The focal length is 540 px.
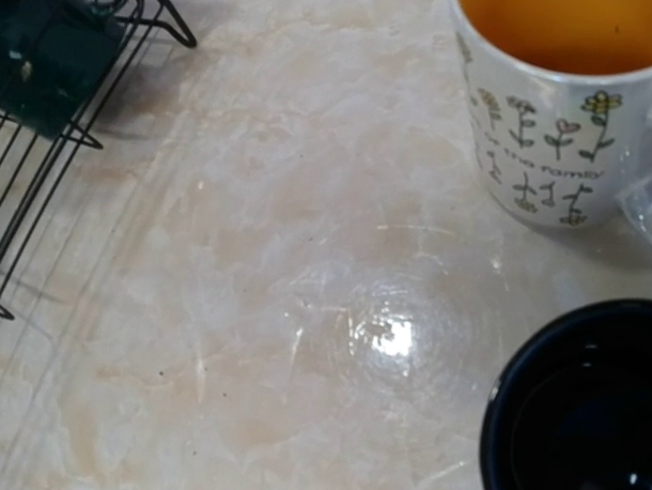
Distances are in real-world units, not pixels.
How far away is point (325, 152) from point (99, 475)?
22.0 centimetres

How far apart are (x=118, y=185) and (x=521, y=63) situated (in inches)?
10.75

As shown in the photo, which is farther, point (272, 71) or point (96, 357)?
point (272, 71)

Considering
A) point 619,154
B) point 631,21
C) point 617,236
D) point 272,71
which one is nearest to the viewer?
point 619,154

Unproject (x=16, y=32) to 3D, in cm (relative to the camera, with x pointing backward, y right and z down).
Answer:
(-27.3, -17.6, -12.1)

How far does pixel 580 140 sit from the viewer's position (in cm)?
16.6

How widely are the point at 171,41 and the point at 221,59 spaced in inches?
2.11

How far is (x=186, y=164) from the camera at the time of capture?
0.328 m

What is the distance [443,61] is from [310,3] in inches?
4.15

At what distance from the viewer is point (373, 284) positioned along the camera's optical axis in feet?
0.872

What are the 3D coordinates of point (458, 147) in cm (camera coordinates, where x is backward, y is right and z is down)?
(-27.6, 6.8, -5.1)

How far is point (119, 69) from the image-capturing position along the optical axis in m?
0.382

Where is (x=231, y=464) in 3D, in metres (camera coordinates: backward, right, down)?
(-0.257, -0.047, 0.109)

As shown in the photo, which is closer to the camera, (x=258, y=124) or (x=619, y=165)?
(x=619, y=165)

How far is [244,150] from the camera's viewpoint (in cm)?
31.8

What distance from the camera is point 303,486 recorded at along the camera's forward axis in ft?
0.796

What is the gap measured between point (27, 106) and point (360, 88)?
0.204m

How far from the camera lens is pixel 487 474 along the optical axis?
145 mm

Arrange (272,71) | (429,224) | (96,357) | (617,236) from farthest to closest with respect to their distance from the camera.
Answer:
(272,71) > (96,357) > (429,224) > (617,236)

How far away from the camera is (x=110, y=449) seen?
28.0 centimetres

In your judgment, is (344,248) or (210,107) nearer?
(344,248)

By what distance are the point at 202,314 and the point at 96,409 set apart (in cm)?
8.6

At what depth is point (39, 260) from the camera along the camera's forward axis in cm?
34.3
